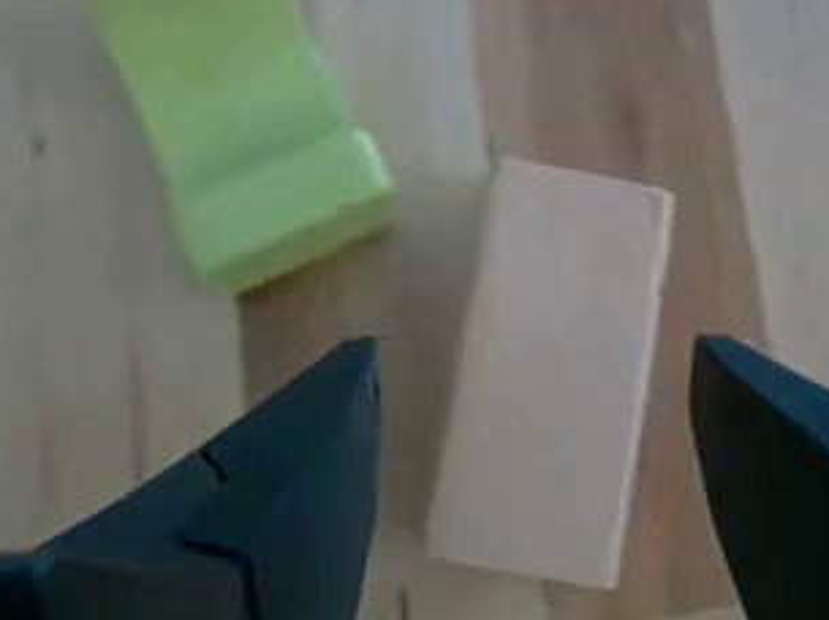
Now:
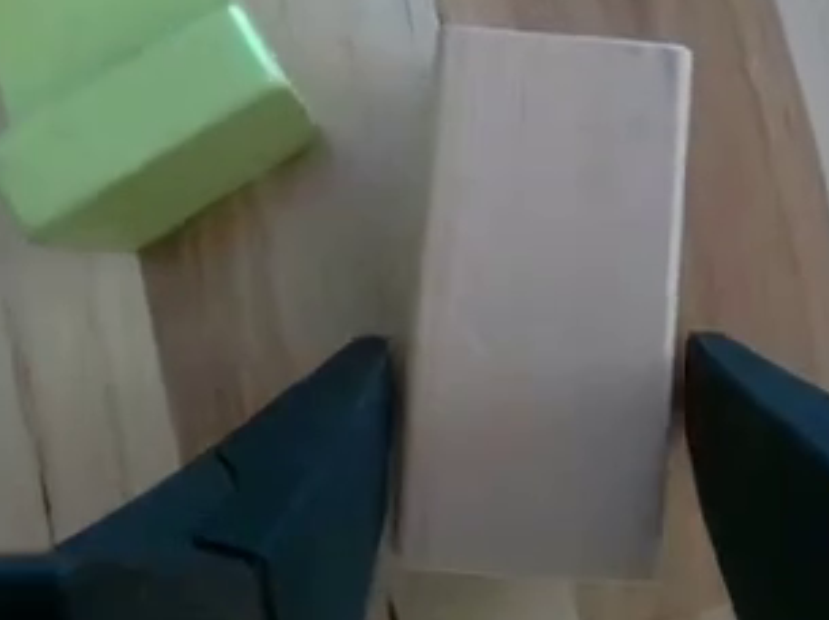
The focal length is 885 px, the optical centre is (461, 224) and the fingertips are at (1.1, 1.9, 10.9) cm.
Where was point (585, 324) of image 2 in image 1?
[577, 387]
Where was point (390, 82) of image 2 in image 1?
[448, 191]
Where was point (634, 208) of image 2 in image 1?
[621, 304]
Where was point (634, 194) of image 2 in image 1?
[622, 295]
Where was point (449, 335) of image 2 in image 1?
[483, 387]
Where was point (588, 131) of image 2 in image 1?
[594, 246]
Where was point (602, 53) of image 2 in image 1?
[609, 190]
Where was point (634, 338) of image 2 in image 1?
[614, 399]
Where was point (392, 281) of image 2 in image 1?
[436, 338]
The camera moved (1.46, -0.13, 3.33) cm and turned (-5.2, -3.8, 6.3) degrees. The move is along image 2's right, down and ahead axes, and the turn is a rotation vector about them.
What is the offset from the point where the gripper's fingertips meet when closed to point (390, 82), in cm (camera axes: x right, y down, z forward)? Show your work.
Match in image 1: (448, 191)
Lens distortion: small
With the camera's turn undone = (448, 191) rotated by (5.2, 3.8, -6.3) degrees = (499, 109)
Shift in x = 499 − 390 = 109 px
Pixels from centre = 499 − 461 = 38 px
Depth = (focal length × move right − pixels from centre × move ahead) ÷ shift = (885 × 1.46 − 38 × 3.33) ÷ 109 = (1292.1 − 126.54) ÷ 109 = 1165.56 ÷ 109 = 10.7 cm
Right of the camera = (x − centre x) × depth ÷ focal length = (390 − 461) × 10.7 ÷ 885 = -0.9 cm
Down from the camera = (y − centre y) × depth ÷ focal length = (82 − 224) × 10.7 ÷ 885 = -1.7 cm
From the fingertips = (right, down, depth) − fingertips = (-0.9, -1.7, 10.7) − (1.1, 1.9, 10.9) = (-2.0, -3.6, -0.2) cm
Would closing now pinch that exact spot? no
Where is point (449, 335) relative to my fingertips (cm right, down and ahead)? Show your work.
Match in image 1: (483, 387)
Lens distortion: small
With the camera's turn undone = (483, 387) rotated by (5.2, 3.8, -6.3) degrees = (554, 299)
Shift in x = 554 − 449 = 105 px
Pixels from centre = 554 − 461 = 93 px
Depth = (focal length × move right − pixels from centre × move ahead) ÷ shift = (885 × 1.46 − 93 × 3.33) ÷ 105 = (1292.1 − 309.69) ÷ 105 = 982.41 ÷ 105 = 9.4 cm
Right of the camera = (x − centre x) × depth ÷ focal length = (449 − 461) × 9.4 ÷ 885 = -0.1 cm
Down from the camera = (y − centre y) × depth ÷ focal length = (335 − 224) × 9.4 ÷ 885 = 1.2 cm
From the fingertips = (right, down, depth) − fingertips = (-0.1, 1.2, 9.4) − (1.1, 1.9, 10.9) = (-1.2, -0.7, -1.5) cm
Would closing now pinch that exact spot? maybe
